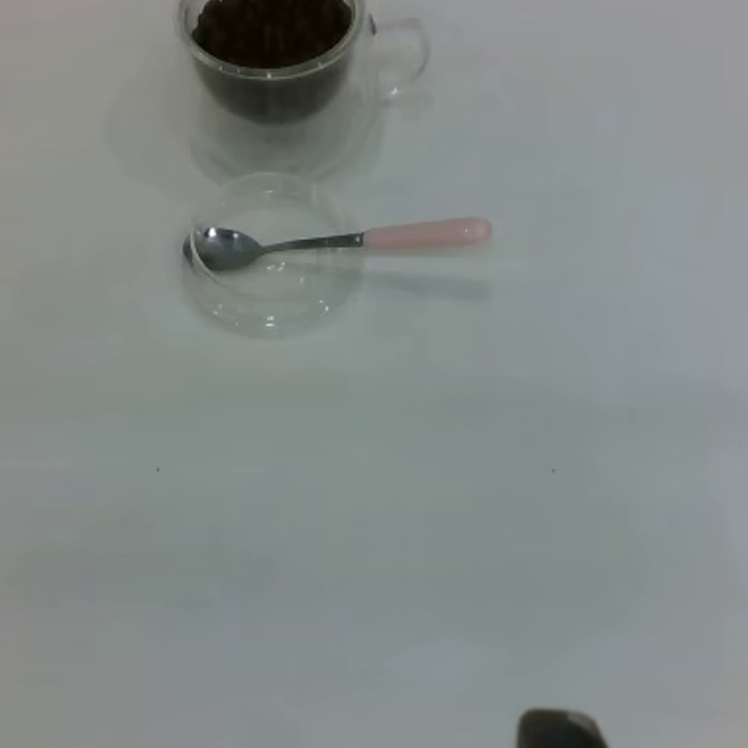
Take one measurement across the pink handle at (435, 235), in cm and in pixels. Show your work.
Actual size ≈ 6.4 cm
Edges: (364, 244), (492, 228)
Size in the image = √((492 − 364)² + (244 − 228)²) = 129 px
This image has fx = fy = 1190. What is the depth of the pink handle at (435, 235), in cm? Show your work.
Distance from the camera = focal length × actual size ÷ size in the image = 1190 × 6.4 ÷ 129 = 59.0 cm
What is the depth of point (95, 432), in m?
0.547
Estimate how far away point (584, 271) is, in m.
0.586
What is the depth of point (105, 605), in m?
0.505
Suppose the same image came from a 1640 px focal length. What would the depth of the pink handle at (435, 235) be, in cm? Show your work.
Distance from the camera = focal length × actual size ÷ size in the image = 1640 × 6.4 ÷ 129 = 81.4 cm
